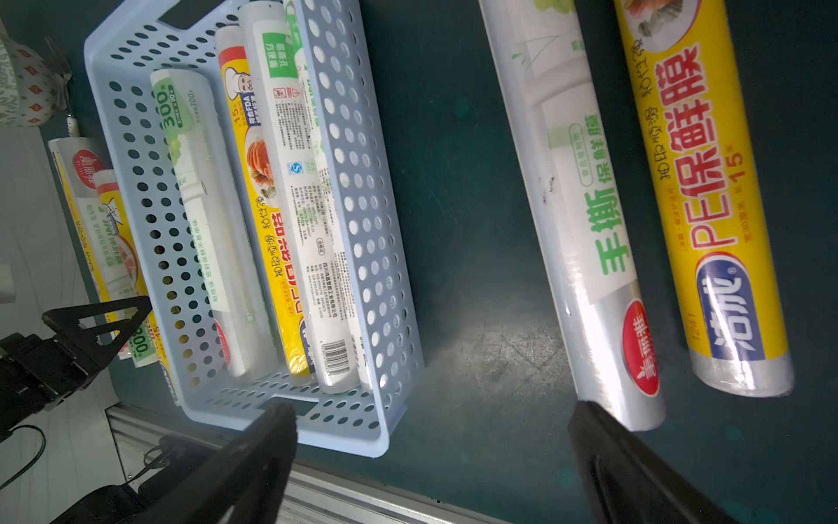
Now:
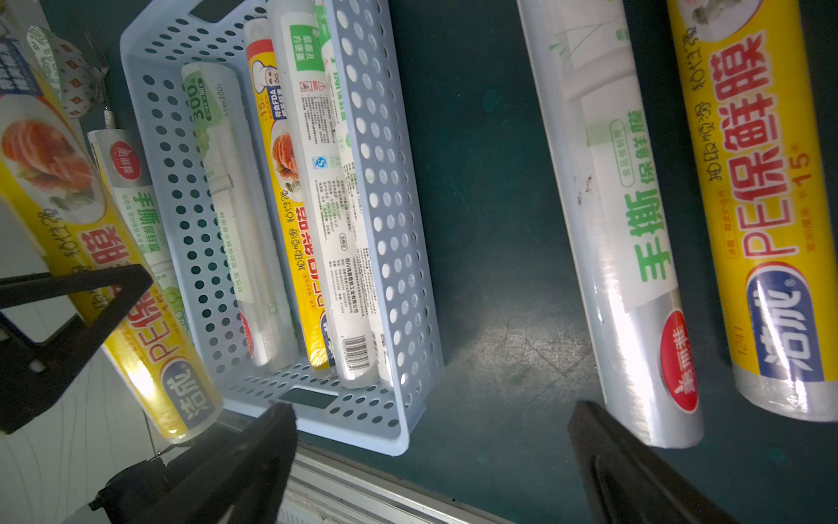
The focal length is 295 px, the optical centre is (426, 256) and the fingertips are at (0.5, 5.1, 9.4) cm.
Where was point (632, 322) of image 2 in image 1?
[597, 314]
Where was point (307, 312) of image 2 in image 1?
[285, 319]
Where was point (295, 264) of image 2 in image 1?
[272, 270]
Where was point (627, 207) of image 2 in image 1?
[587, 205]
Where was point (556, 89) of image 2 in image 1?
[519, 96]
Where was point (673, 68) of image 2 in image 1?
[626, 77]
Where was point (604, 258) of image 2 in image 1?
[569, 254]
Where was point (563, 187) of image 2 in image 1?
[530, 187]
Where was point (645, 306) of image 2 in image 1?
[607, 298]
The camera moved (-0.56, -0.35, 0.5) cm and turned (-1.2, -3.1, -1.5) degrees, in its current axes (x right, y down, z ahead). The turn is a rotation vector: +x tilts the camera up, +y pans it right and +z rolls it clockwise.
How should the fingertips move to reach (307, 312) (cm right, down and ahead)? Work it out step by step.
In image 1: (285, 319)
Lens distortion: small
Without the rotation = (285, 319) rotated by (1.2, 3.1, 1.5) degrees = (303, 308)
Parallax in x = 303 - 307 = -4 px, too small to triangulate
Depth ≈ 28.8 cm
Right of the camera ≈ -11.6 cm
Down from the camera ≈ 5.2 cm
Offset = (right, down, depth) - fingertips = (-11.6, 5.2, 28.8) - (0.5, 5.1, 9.4) = (-12.1, 0.1, 19.4) cm
If I closed now, would that point be between the fingertips? no
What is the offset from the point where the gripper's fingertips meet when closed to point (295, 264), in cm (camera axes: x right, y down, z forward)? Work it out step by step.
In image 1: (272, 270)
Lens distortion: small
Without the rotation = (272, 270) rotated by (1.2, 3.1, 1.5) degrees = (292, 260)
Parallax in y = 260 - 264 = -4 px, too small to triangulate
Depth ≈ 28.2 cm
Right of the camera = (x - centre x) · depth / focal length = (295 - 426) · 28.2 / 295 = -12.5 cm
Down from the camera = (y - centre y) · depth / focal length = (264 - 256) · 28.2 / 295 = 0.8 cm
Offset = (right, down, depth) - fingertips = (-12.5, 0.8, 28.2) - (0.5, 5.1, 9.4) = (-13.0, -4.3, 18.8) cm
If I closed now, would that point be between the fingertips? no
